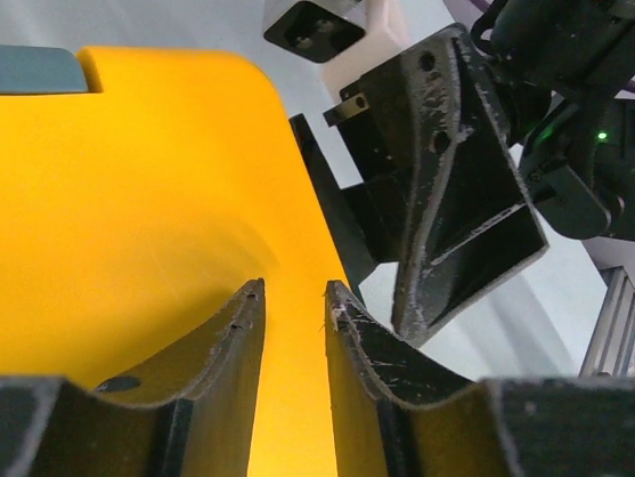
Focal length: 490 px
1. The spot at pixel (x=237, y=358) from the spot at pixel (x=374, y=308), distance? Give it in millimetres. Roughly is fine.
Approximately 307 mm.
2. Depth reading at the spot at pixel (x=570, y=361)? Give it in millimetres. Roughly is fine.
Approximately 586 mm.
3. What's the z-distance of the spot at pixel (x=55, y=414) from the camera? Give it in millimetres. Roughly is fine.
Approximately 33 mm.
4. Based on this photo, what's the distance between the spot at pixel (x=55, y=414) and the spot at pixel (x=309, y=323)? Give it in millimetres. Roughly is fine.
Approximately 137 mm.
5. Find the depth of the spot at pixel (x=237, y=358). Give it in millimetres. Roughly is fine.
Approximately 101 mm.
6. How far would I have to move to get from the spot at pixel (x=275, y=289) to the spot at pixel (x=121, y=277) in a straight line? Give it in millimetres. Roughly is fine.
Approximately 51 mm.
7. How far away from the viewer does the spot at pixel (x=121, y=277) sit? Give it in millimetres. Roughly is fine.
Approximately 128 mm.
8. What's the depth of the spot at pixel (x=309, y=323) in this frame? Give it in millimetres. Roughly is fine.
Approximately 168 mm.
